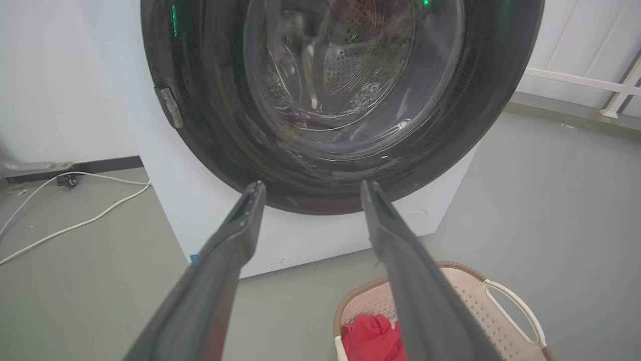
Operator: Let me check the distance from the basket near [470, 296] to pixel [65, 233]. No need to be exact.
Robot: It comes to 109cm.
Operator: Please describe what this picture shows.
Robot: A two-fingered gripper is positioned in front of a white front-loading washing machine with a dark round door, with a laundry basket containing a red item on the grey floor below.
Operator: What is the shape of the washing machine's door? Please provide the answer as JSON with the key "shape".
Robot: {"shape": "round"}
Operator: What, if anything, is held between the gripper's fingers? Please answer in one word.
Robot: Nothing
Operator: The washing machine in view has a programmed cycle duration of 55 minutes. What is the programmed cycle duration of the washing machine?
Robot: The programmed cycle duration of the washing machine is 55 minutes.
